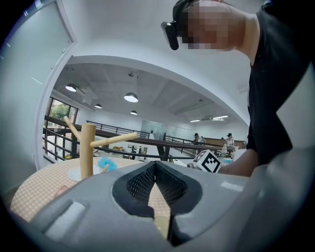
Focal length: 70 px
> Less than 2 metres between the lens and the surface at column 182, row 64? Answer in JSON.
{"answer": true}
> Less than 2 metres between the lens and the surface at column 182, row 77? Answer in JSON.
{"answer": true}
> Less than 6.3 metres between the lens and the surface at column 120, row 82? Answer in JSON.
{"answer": true}
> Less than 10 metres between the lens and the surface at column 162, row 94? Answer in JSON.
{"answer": true}
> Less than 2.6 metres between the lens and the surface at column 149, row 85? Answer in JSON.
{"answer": false}
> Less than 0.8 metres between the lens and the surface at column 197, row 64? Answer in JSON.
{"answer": false}
